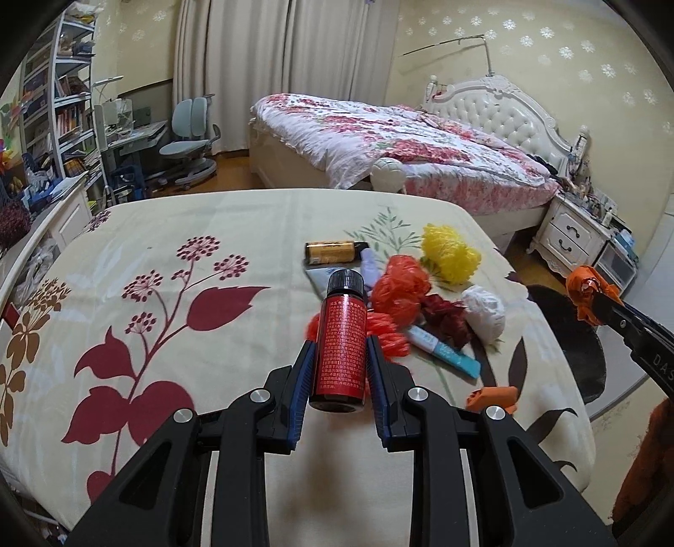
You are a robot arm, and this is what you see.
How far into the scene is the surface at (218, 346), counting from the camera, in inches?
It's roughly 8 in from the lens.
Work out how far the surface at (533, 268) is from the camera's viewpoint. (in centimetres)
149 cm, roughly.
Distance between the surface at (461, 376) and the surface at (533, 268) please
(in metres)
I'd say 1.85 m.
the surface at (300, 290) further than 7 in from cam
yes
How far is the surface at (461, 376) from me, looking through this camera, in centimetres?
The camera is 20 cm from the surface at (461, 376).
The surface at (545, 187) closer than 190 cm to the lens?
yes
